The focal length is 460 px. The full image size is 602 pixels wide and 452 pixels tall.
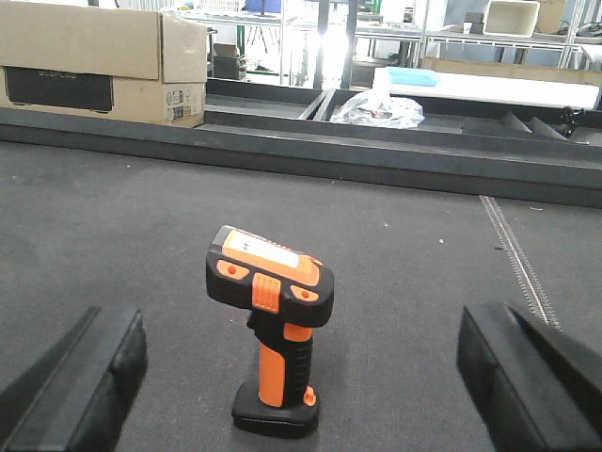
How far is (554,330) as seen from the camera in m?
0.098

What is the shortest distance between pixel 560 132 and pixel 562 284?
4.225 feet

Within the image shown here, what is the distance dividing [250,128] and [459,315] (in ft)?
2.650

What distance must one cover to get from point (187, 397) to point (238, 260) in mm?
189

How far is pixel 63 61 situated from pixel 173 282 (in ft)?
2.139

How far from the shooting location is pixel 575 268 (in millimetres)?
697

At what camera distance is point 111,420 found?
0.087 m

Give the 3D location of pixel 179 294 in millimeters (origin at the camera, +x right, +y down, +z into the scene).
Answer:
(-153, 106, 598)

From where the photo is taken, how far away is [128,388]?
0.319 feet

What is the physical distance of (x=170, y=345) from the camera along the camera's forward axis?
0.514m

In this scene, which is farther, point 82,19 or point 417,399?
point 82,19

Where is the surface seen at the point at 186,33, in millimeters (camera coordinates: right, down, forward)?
(-253, -401, 1061)

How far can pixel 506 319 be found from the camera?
0.334 ft

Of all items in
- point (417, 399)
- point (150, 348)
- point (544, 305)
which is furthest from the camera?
point (544, 305)

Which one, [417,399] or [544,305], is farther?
[544,305]

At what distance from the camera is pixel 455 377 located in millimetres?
491

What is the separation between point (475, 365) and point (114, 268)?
24.37 inches

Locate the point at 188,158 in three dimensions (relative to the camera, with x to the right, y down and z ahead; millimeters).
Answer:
(-240, -114, 1014)

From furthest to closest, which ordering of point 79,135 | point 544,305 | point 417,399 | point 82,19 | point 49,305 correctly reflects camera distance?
point 79,135
point 82,19
point 544,305
point 49,305
point 417,399

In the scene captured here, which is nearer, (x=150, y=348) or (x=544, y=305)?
(x=150, y=348)

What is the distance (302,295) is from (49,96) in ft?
3.107

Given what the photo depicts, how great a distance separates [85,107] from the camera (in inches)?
40.76

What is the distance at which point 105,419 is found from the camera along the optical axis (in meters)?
0.084
